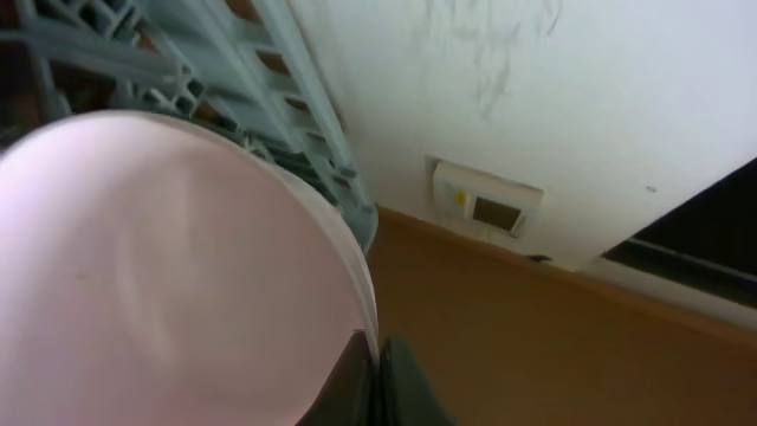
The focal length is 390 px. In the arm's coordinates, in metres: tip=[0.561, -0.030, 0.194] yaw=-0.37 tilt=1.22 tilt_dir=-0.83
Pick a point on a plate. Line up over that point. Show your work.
Plate: pixel (154, 260)
Spot straight below the gripper: (95, 237)
Gap right in the image ≈ 0.007 m
Gap up in the image ≈ -0.017 m
Image right, in the arm's axes = (cos(yaw), sin(yaw)) = (cos(-0.37), sin(-0.37)) = (0.932, -0.362)
Image up, in the arm's axes = (-sin(yaw), cos(yaw)) = (0.362, 0.932)
Move = gap right × image right + gap up × image up = 0.007 × (0.932, -0.362) + (-0.017) × (0.362, 0.932) = (0.000, -0.018) m
Target = tip + move = (0.561, -0.030) + (0.000, -0.018) = (0.561, -0.048) m
Length of the move = √(0.000² + (-0.018)²) = 0.018 m
Lined up to begin with (within 0.02 m)? 0.018 < 0.02, so yes
